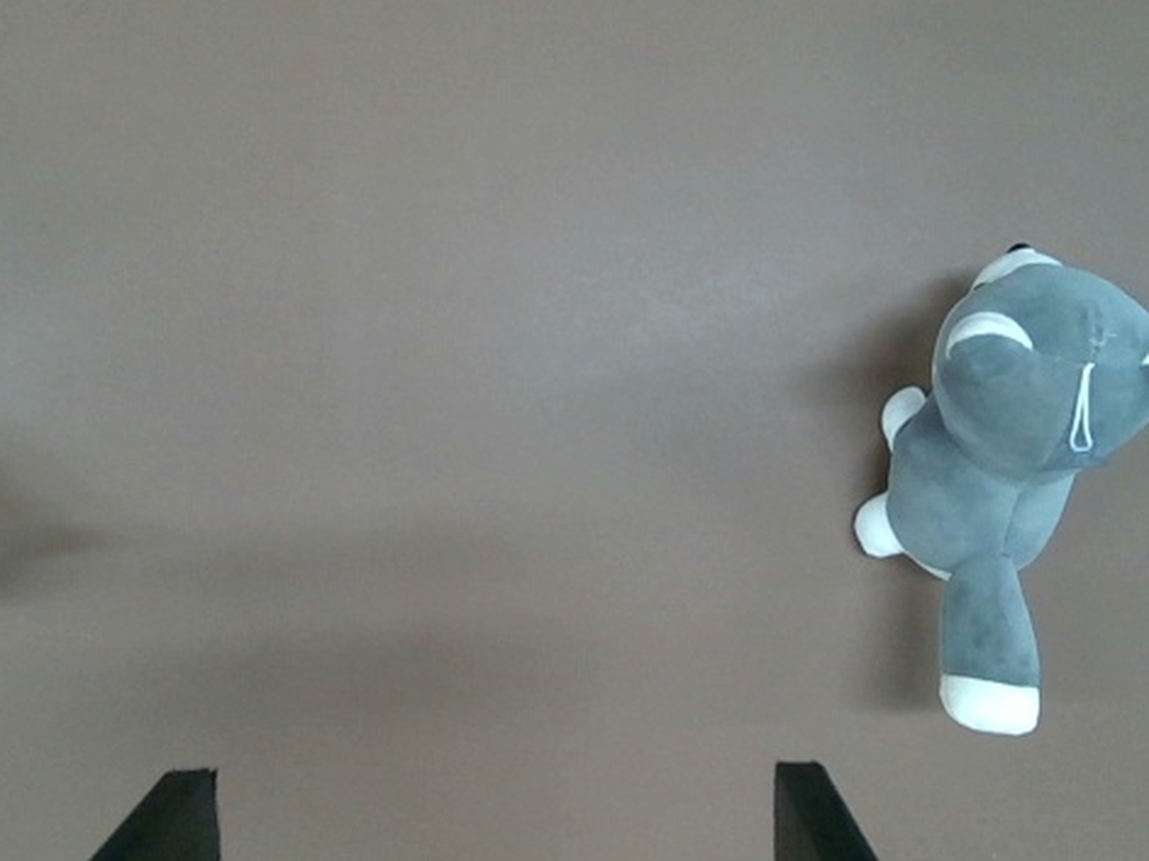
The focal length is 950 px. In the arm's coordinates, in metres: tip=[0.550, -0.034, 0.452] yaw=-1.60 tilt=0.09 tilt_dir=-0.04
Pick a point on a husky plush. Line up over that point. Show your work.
Husky plush: at (1023, 471)
Where the gripper would land: (536, 507)
Offset right in the picture ≈ 0.267 m
Offset up in the picture ≈ 0.028 m
Picture right, in the arm's axes = (cos(yaw), sin(yaw)) = (cos(-1.60), sin(-1.60)) = (-0.029, -1.000)
Picture up, in the arm's axes = (-sin(yaw), cos(yaw)) = (1.000, -0.029)
Move = offset right · picture right + offset up · picture up = 0.267 · (-0.029, -1.000) + 0.028 · (1.000, -0.029) = (0.020, -0.268) m
New position = tip + move = (0.550, -0.034) + (0.020, -0.268) = (0.570, -0.302) m
Length of the move = √(0.020² + (-0.268)²) = 0.269 m
Already lined up (within 0.02 m)? 0.269 ≥ 0.02, so no
